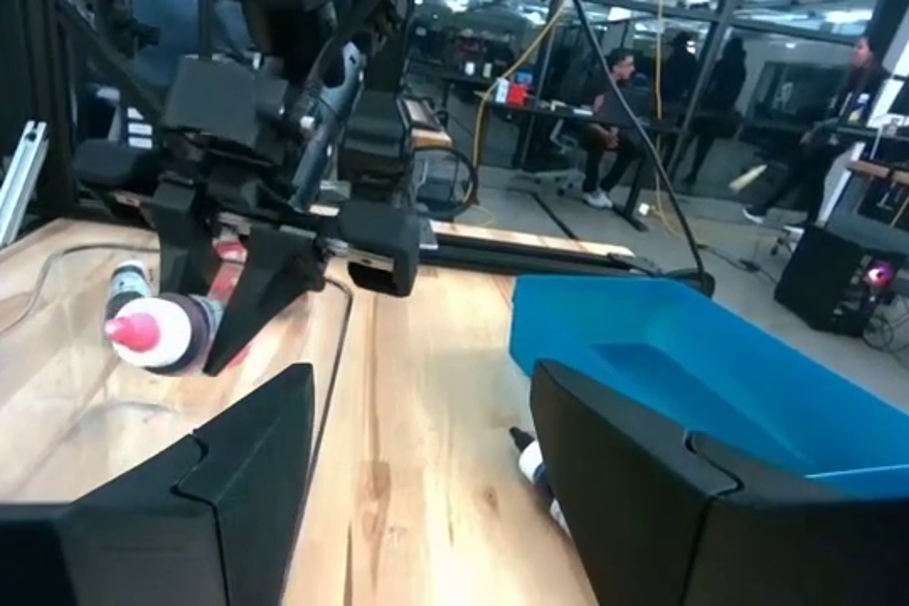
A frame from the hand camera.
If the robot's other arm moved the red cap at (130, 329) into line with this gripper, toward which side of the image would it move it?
Right.
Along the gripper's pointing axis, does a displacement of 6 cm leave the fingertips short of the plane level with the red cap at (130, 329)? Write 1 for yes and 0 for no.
1
